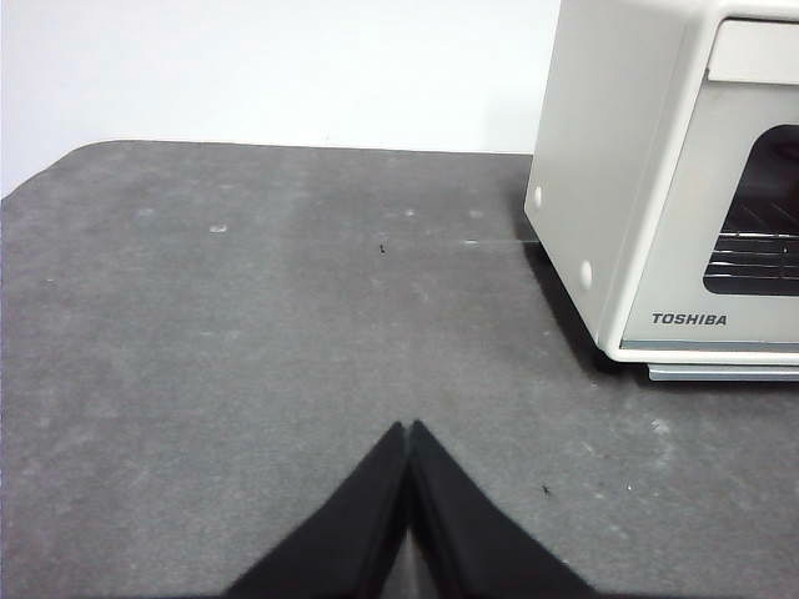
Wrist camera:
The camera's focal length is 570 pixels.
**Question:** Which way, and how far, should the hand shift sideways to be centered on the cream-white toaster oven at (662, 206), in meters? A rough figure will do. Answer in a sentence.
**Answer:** I need to move sideways to line up with the cream-white toaster oven at (662, 206), and the move is 0.12 m right.

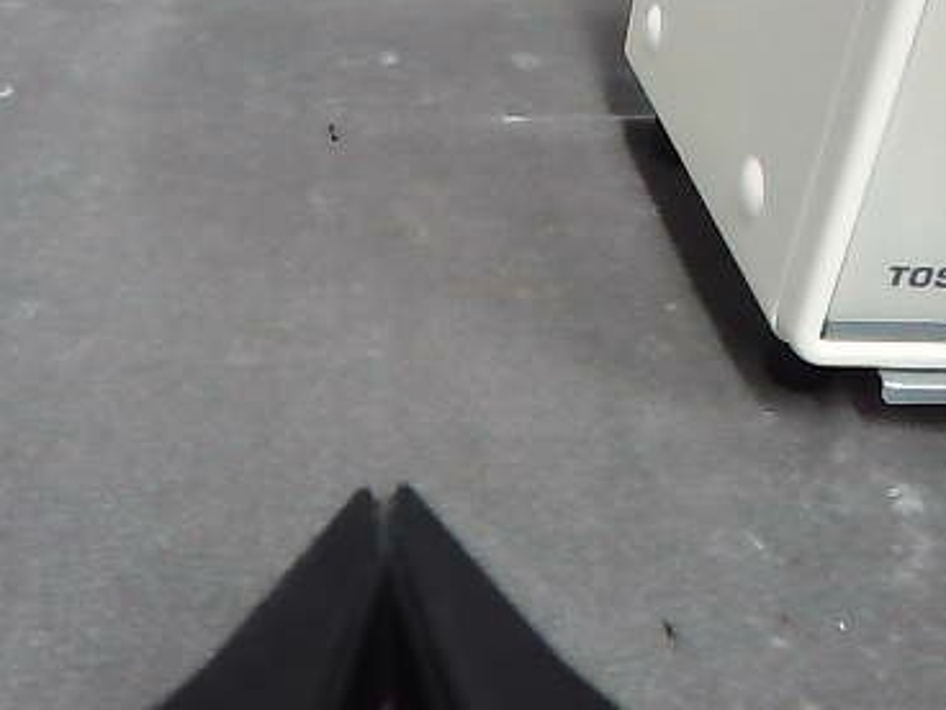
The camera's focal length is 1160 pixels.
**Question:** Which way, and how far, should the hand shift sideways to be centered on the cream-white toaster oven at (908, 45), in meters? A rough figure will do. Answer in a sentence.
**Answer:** I need to move sideways to line up with the cream-white toaster oven at (908, 45), and the move is 0.12 m right.

